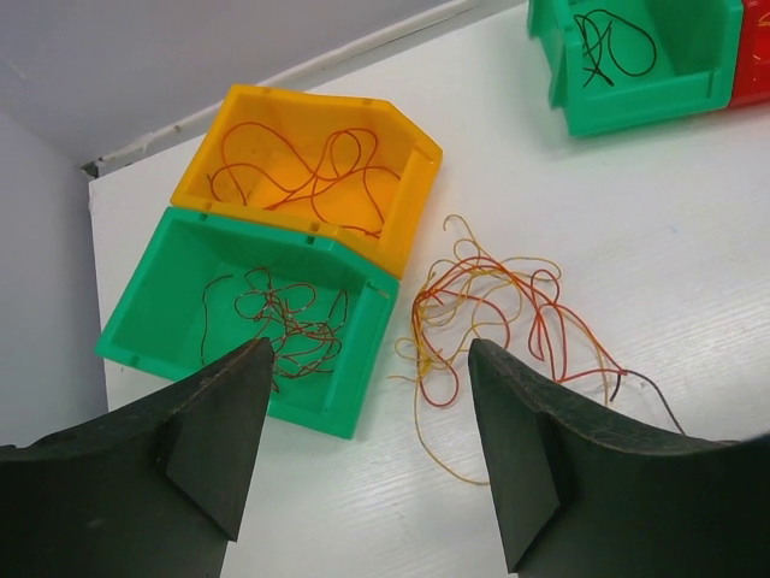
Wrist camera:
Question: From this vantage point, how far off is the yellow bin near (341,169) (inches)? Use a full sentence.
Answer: The range from the camera to the yellow bin near (341,169) is 16.9 inches.

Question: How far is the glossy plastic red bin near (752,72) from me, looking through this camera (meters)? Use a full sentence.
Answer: The glossy plastic red bin near (752,72) is at a depth of 0.348 meters.

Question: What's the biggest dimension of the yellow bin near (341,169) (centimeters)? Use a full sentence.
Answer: The length of the yellow bin near (341,169) is about 18.1 centimeters.

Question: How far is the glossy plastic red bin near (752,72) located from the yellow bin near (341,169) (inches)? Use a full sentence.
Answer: The direct distance between the glossy plastic red bin near (752,72) and the yellow bin near (341,169) works out to 12.9 inches.

